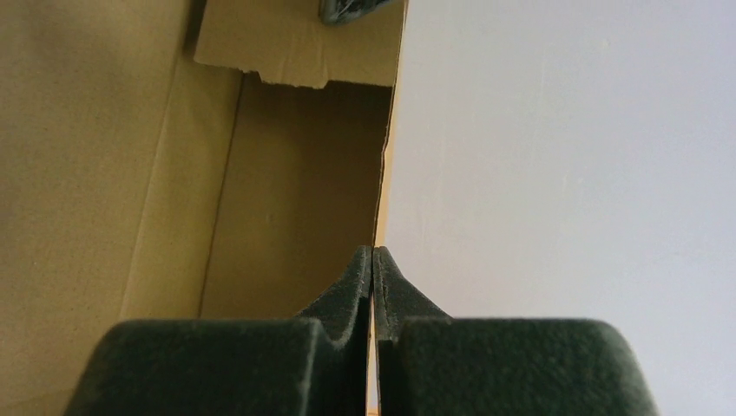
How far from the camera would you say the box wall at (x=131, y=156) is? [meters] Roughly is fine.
The camera is 0.14m from the box wall at (x=131, y=156).

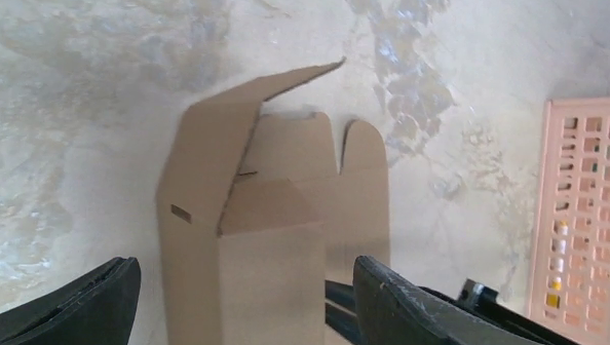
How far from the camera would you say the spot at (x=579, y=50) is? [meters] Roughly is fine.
The camera is 0.54m from the spot at (x=579, y=50).

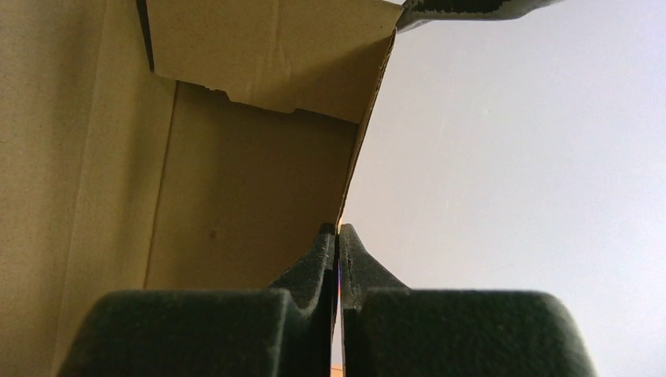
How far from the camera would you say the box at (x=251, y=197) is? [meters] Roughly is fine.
The camera is 0.17m from the box at (x=251, y=197).

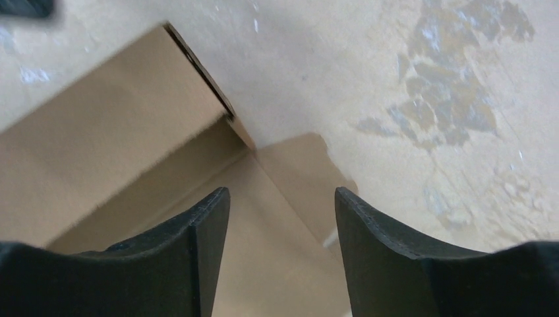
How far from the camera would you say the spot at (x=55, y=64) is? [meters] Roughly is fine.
The camera is 0.20m from the spot at (x=55, y=64).

